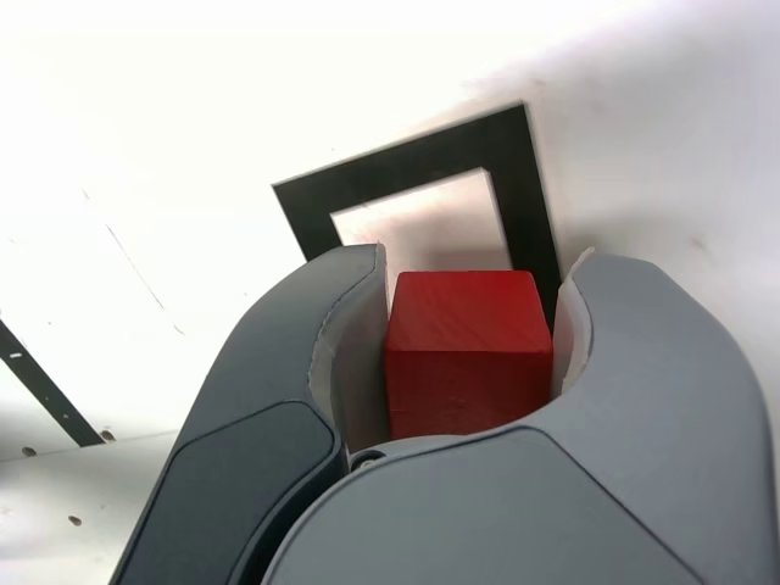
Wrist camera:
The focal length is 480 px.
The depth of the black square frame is 7 inches.
